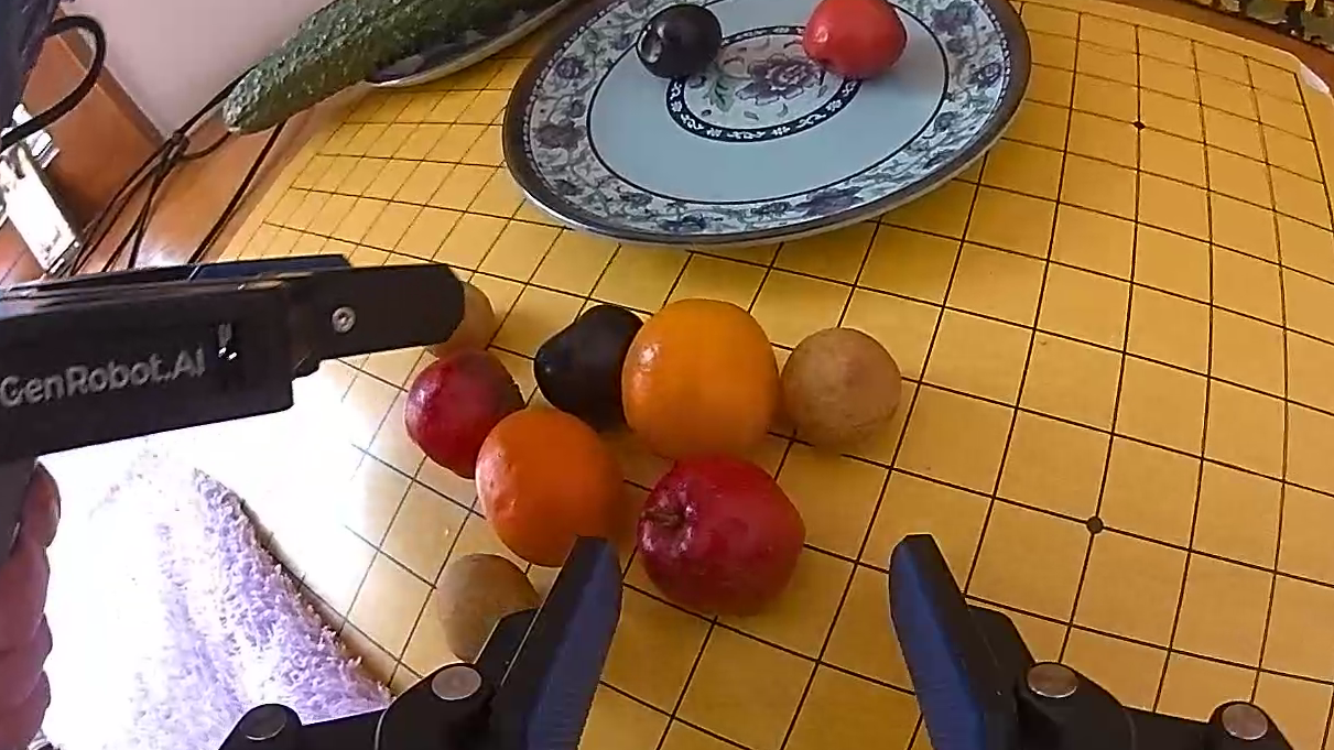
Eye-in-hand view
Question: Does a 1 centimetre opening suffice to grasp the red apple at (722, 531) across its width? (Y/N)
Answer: N

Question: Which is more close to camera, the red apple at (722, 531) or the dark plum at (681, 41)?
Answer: The red apple is in front.

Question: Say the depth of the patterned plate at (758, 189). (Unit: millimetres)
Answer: 187 millimetres.

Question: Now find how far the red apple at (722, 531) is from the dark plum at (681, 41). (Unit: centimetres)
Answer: Roughly 16.4 centimetres.

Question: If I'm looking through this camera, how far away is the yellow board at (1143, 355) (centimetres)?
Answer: Estimated at 14.6 centimetres.

